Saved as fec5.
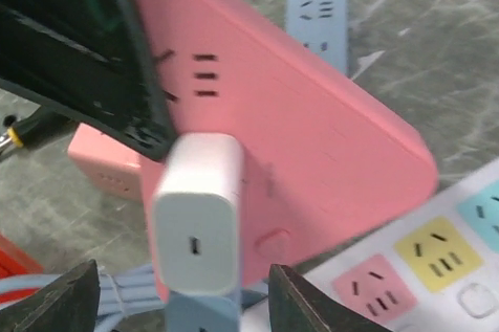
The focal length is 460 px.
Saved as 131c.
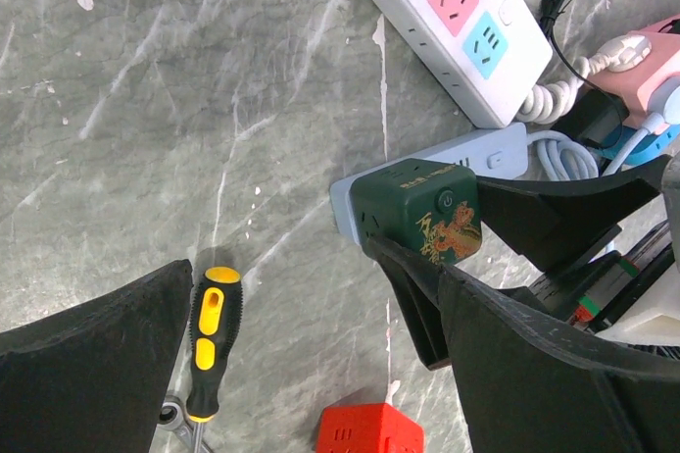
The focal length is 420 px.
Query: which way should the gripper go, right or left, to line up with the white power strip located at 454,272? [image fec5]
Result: right
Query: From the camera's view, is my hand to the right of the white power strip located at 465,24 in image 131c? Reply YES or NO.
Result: NO.
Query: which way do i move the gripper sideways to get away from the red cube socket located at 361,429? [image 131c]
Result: left
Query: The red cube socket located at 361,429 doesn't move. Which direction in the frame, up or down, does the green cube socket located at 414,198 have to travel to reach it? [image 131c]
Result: down
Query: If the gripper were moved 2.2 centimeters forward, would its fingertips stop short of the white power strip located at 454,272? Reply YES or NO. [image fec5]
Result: YES.
